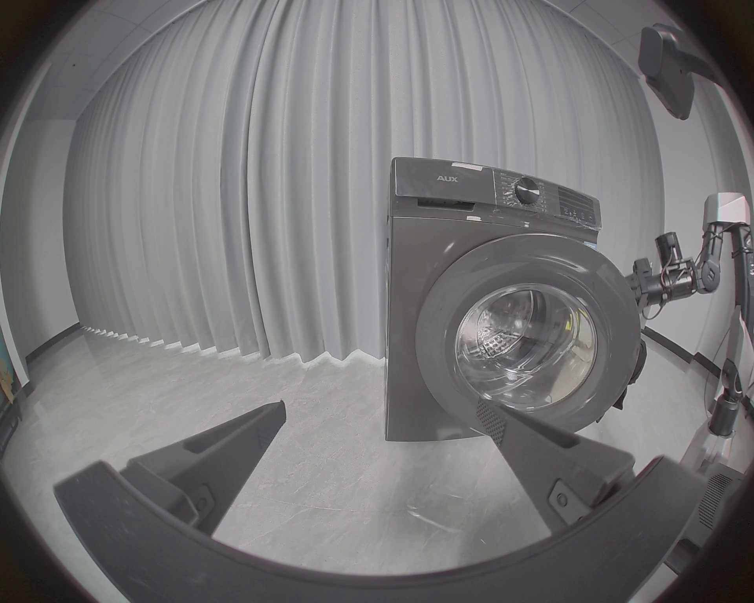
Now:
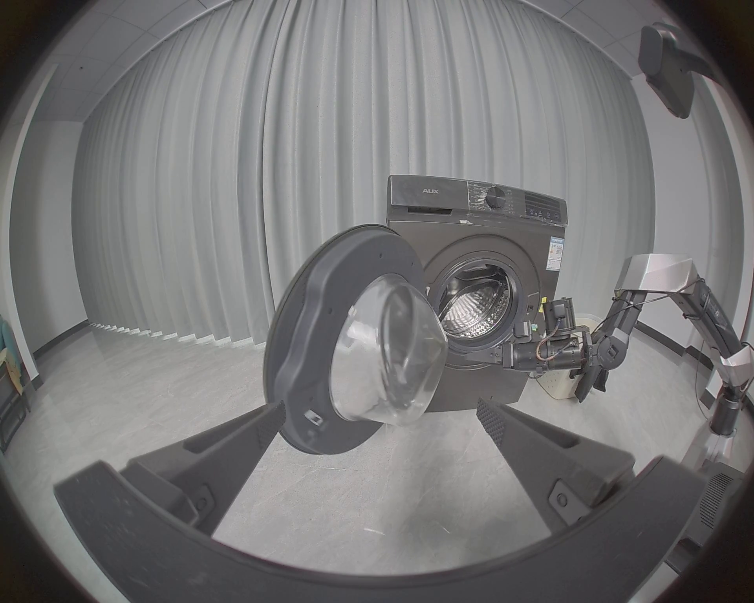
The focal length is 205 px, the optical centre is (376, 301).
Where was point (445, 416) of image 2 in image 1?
[453, 445]
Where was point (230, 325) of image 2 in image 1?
[215, 334]
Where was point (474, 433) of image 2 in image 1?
[485, 464]
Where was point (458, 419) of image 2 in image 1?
[468, 448]
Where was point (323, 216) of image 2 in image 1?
[315, 213]
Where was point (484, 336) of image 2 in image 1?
[501, 356]
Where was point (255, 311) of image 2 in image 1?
[241, 320]
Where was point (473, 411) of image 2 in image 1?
[484, 437]
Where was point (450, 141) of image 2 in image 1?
[459, 130]
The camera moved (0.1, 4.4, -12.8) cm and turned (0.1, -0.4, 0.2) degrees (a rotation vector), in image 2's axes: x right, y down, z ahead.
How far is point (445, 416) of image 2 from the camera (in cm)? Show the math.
Match in image 1: (453, 445)
Lens distortion: too large to triangulate
Depth by eye ≈ 73.0 cm
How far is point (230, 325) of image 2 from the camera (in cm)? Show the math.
Match in image 1: (215, 334)
Lens distortion: too large to triangulate
Depth by eye ≈ 115.4 cm
